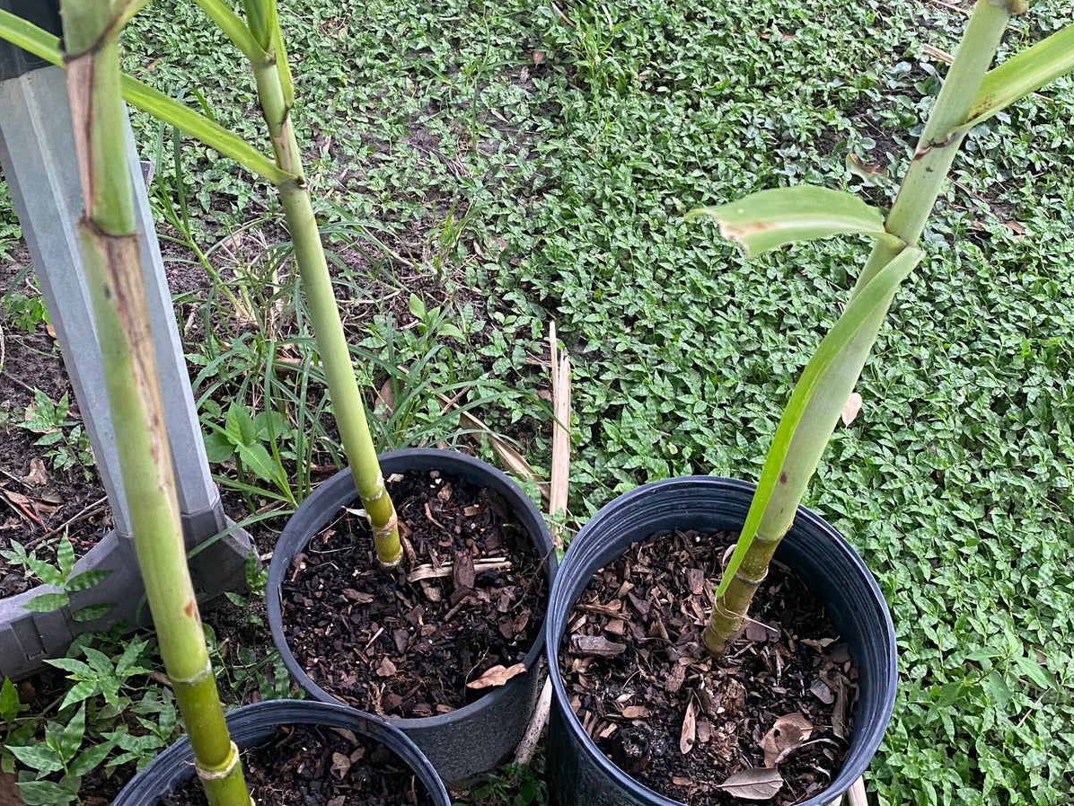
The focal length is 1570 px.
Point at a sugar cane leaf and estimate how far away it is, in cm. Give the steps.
Position in the image: (825, 389)
Edge pixels: (721, 583), (908, 247)
Size in pixels = sqrt((908 - 721)^2 + (583 - 247)^2) = 385 px
Real size: about 21.4 cm
Distance = focal length * real size / size in pixels = 1570 * 21.4 / 385 = 87.3 cm
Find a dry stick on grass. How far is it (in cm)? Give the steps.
Position in the image: (555, 517)
Edge pixels: (524, 766), (552, 323)
Size in pixels = sqrt((552 - 524)^2 + (766 - 323)^2) = 444 px
Real size: about 38.1 cm
Distance = focal length * real size / size in pixels = 1570 * 38.1 / 444 = 134.7 cm
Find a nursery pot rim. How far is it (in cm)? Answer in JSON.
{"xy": [650, 792], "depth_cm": 99.2}
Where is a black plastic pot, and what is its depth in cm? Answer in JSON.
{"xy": [629, 801], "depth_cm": 100.9}
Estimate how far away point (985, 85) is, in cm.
79.6
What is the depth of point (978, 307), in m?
1.51
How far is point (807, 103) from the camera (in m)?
1.69
